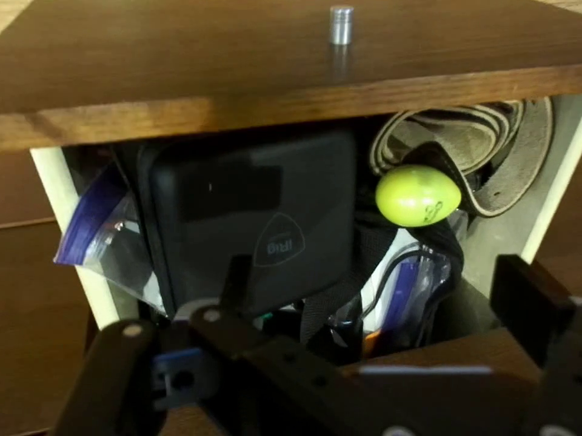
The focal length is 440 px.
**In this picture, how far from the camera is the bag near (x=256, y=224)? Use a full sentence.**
The bag near (x=256, y=224) appears at a camera distance of 0.232 m.

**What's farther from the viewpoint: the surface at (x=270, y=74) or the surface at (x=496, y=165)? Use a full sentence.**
In terms of distance to the camera, between the surface at (x=270, y=74) and the surface at (x=496, y=165) the larger belongs to the surface at (x=496, y=165).

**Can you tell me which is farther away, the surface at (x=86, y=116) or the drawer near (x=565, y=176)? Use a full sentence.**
As for the surface at (x=86, y=116) and the drawer near (x=565, y=176), the farther away is the drawer near (x=565, y=176).

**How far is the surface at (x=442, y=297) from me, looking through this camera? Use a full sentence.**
The estimated depth of the surface at (x=442, y=297) from the camera is 0.309 m.

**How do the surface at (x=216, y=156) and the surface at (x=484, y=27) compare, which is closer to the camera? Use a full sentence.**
Between the surface at (x=216, y=156) and the surface at (x=484, y=27), the lens is nearest to the surface at (x=216, y=156).

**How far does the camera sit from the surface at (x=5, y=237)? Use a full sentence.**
From the lens, the surface at (x=5, y=237) is about 0.426 m away.

